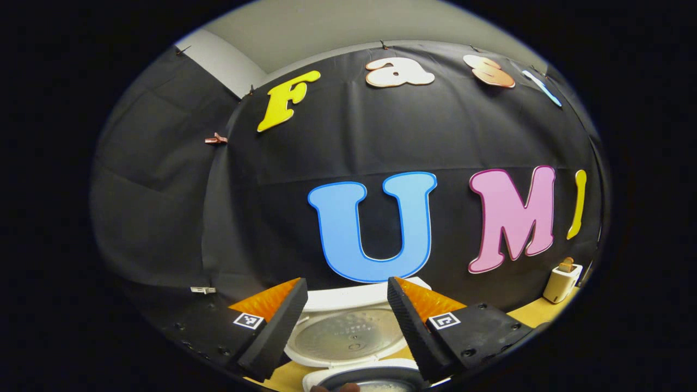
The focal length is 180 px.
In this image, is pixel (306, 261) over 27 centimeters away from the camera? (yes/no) Yes.
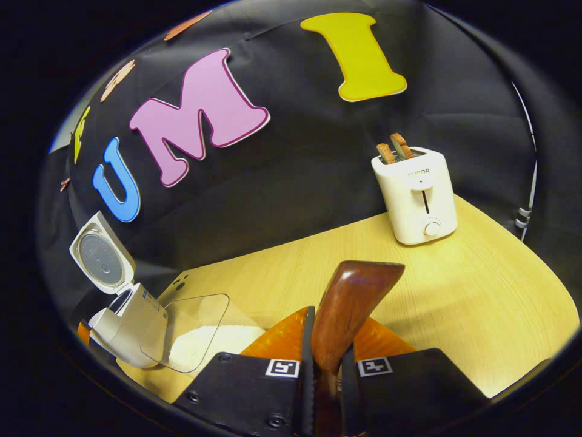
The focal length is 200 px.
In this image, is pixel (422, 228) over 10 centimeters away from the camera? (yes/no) Yes.
